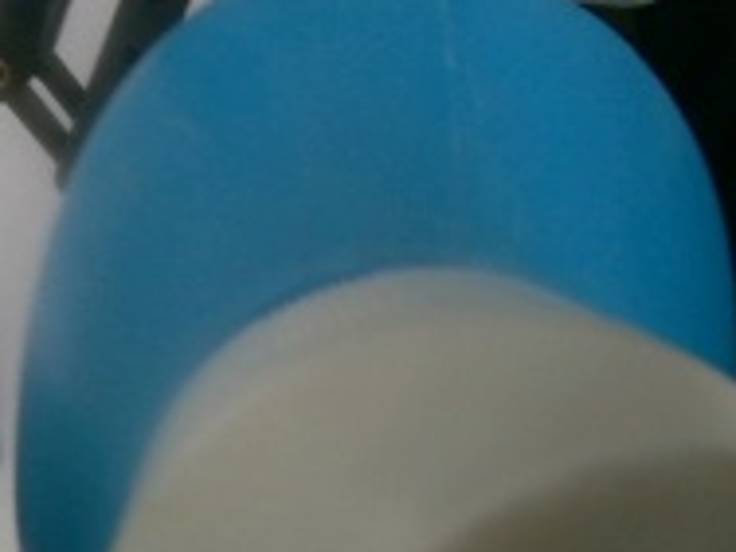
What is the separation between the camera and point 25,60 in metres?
0.124

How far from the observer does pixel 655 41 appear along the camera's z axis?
1.319 ft

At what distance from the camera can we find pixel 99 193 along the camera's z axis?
0.079m

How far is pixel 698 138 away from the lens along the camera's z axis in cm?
41.0

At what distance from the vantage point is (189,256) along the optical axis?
0.072 meters

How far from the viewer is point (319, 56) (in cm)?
7.2

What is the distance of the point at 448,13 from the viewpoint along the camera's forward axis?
7.3 centimetres

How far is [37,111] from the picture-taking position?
0.133m

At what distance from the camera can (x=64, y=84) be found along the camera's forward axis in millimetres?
132
